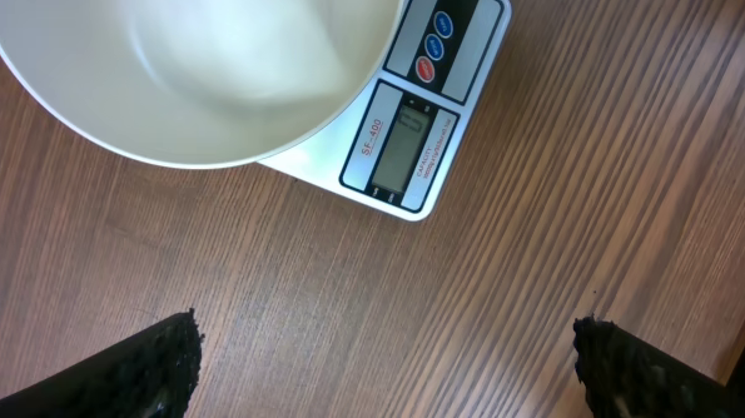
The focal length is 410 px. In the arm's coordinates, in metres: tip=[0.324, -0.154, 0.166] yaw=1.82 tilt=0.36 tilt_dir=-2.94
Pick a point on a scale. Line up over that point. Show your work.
Scale: at (378, 157)
Spot straight below the gripper: (392, 219)
Offset right in the picture ≈ -0.009 m
Offset up in the picture ≈ 0.042 m
Picture right, in the arm's axes = (cos(yaw), sin(yaw)) = (cos(1.82), sin(1.82)) = (-0.247, 0.969)
Picture up, in the arm's axes = (-sin(yaw), cos(yaw)) = (-0.969, -0.247)
Move = offset right * picture right + offset up * picture up = -0.009 * (-0.247, 0.969) + 0.042 * (-0.969, -0.247) = (-0.038, -0.019) m
New position = tip + move = (0.324, -0.154) + (-0.038, -0.019) = (0.286, -0.173) m
Length of the move = sqrt((-0.038)^2 + (-0.019)^2) = 0.042 m
Lined up before moving (within 0.02 m)? 0.042 >= 0.02, so no
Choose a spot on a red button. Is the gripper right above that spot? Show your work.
Red button: at (426, 71)
Spot straight below the gripper: (392, 219)
Offset right in the picture ≈ 0.020 m
Offset up in the picture ≈ 0.094 m
Picture right, in the arm's axes = (cos(yaw), sin(yaw)) = (cos(1.82), sin(1.82)) = (-0.247, 0.969)
Picture up, in the arm's axes = (-sin(yaw), cos(yaw)) = (-0.969, -0.247)
Move = offset right * picture right + offset up * picture up = 0.020 * (-0.247, 0.969) + 0.094 * (-0.969, -0.247) = (-0.096, -0.004) m
New position = tip + move = (0.324, -0.154) + (-0.096, -0.004) = (0.228, -0.158) m
Length of the move = sqrt((-0.096)^2 + (-0.004)^2) = 0.096 m
Lined up (within 0.02 m)? 0.096 >= 0.02, so no
